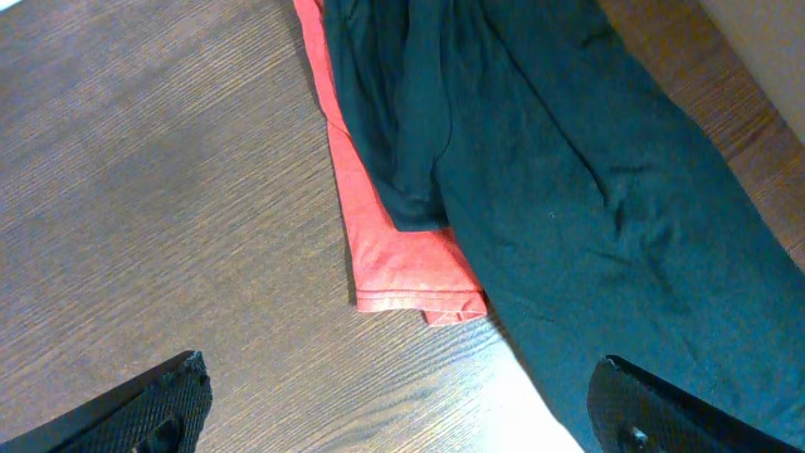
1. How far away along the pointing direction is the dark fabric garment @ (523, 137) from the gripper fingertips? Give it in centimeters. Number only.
21.7
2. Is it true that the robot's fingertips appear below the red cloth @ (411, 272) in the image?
yes
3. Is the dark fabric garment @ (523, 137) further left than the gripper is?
no
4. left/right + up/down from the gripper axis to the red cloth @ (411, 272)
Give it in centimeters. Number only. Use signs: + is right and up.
(0.8, -8.5)
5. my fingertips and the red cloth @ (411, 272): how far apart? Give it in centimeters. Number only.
20.5
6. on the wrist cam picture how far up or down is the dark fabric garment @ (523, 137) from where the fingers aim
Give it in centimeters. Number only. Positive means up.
0.7
